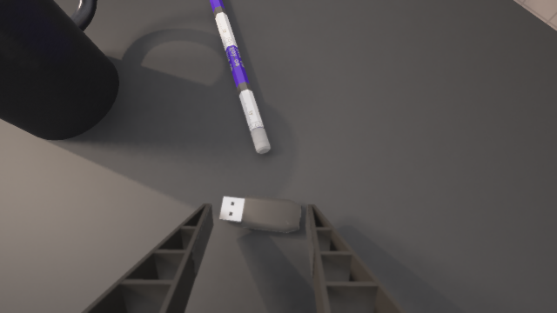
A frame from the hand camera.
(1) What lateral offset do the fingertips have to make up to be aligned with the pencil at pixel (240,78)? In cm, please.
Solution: left by 1.4 cm
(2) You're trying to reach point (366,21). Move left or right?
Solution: right
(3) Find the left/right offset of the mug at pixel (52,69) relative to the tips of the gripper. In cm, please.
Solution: left by 10.3 cm
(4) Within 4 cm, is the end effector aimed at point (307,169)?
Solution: yes
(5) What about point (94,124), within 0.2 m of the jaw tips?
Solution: yes
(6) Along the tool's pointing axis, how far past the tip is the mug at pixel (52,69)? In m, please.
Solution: 0.030 m
